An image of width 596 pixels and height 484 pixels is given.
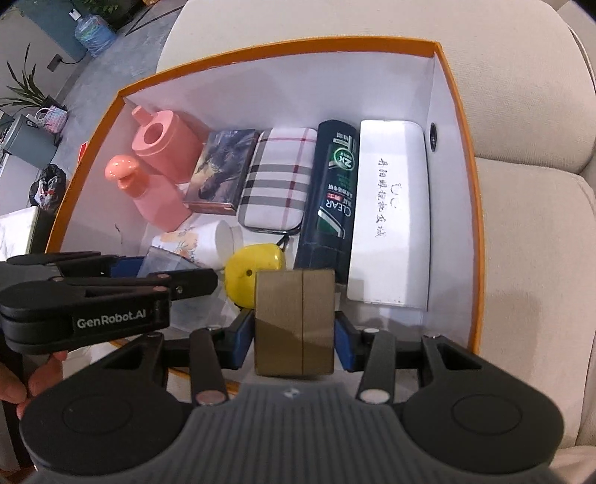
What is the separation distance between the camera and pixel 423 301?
0.647ft

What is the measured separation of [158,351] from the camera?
75 millimetres

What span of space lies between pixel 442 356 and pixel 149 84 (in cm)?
31.4

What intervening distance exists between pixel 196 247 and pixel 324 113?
17.7 cm

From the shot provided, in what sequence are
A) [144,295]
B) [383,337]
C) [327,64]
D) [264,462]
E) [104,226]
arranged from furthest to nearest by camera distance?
[104,226], [327,64], [144,295], [383,337], [264,462]

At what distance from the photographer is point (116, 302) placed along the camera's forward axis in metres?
0.109

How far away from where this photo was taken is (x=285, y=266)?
10.09 inches

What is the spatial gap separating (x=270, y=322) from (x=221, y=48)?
0.341 m

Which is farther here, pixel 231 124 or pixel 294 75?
pixel 231 124

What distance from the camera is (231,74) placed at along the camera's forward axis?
20.4cm

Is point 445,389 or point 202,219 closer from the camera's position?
point 445,389

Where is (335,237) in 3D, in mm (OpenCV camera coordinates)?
(33, -12, 240)

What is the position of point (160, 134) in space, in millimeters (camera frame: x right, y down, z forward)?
(-151, -130, 261)

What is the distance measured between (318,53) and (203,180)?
0.170 meters

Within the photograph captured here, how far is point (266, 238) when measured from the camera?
26.8cm

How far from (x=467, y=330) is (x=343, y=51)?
201mm

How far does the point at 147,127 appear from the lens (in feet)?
0.821

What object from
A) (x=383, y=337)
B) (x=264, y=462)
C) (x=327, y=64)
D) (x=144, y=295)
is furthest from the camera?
(x=327, y=64)

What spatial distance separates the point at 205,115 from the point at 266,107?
6.9 cm

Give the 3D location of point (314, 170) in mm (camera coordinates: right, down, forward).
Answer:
(16, -78, 256)

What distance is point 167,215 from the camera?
0.264 m

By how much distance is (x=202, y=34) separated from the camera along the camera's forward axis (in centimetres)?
28.3

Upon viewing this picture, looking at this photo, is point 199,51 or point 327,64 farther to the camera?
point 199,51
